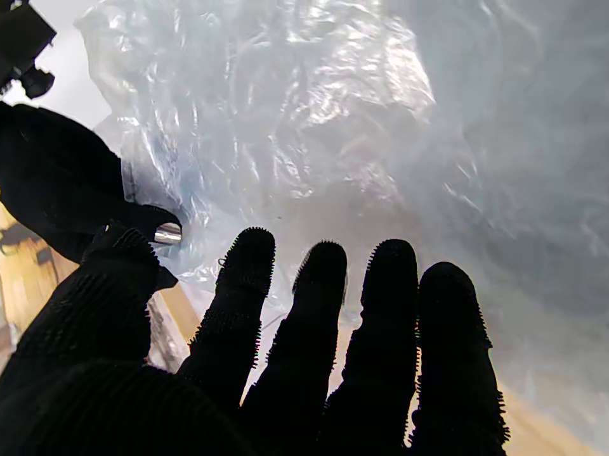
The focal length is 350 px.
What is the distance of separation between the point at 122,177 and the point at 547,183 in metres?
0.24

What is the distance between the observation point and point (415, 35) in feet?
0.39

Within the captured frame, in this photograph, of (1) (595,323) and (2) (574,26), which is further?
(1) (595,323)

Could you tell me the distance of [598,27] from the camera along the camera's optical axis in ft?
0.26

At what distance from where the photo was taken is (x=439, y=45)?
0.375ft

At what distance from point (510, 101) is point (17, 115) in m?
0.24

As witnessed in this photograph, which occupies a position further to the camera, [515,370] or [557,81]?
[515,370]

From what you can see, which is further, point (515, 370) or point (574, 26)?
point (515, 370)

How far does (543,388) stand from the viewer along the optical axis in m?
0.14

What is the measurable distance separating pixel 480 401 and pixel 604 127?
0.240ft

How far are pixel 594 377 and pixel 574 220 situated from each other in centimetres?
5.8

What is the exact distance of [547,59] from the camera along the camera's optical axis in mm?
91

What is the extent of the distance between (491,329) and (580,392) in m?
0.03

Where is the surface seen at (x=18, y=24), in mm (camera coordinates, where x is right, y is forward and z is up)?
(-129, 146, 92)

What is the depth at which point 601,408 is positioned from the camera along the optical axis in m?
0.12

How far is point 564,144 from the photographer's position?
0.317 ft

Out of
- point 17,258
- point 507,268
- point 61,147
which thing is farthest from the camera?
point 17,258

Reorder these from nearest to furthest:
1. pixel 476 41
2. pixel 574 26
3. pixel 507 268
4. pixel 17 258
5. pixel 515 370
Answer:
pixel 574 26
pixel 476 41
pixel 507 268
pixel 515 370
pixel 17 258

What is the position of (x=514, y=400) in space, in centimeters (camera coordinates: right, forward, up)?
(9.4, 16.2, -7.8)

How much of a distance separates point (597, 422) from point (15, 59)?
0.904ft

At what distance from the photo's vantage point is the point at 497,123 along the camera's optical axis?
0.11m

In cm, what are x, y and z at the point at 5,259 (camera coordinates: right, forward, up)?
(-67.8, 71.7, -7.2)

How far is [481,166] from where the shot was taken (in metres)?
0.12
